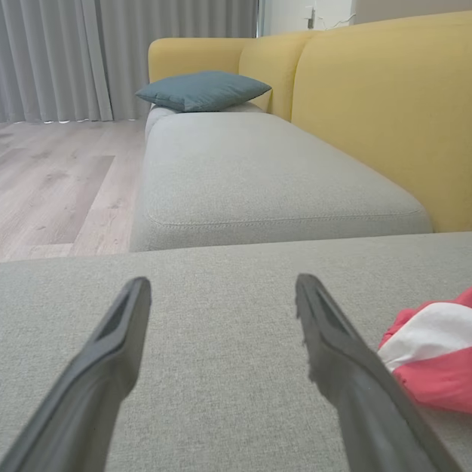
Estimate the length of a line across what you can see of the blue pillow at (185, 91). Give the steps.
Actual size ≈ 65.3 cm
Opposite edges: (136, 93), (270, 89)
Size in pixels = √((270 - 136)² + (93 - 89)²) = 134 px
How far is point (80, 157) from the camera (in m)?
2.32
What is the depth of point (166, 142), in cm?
107.7
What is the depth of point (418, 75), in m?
0.77
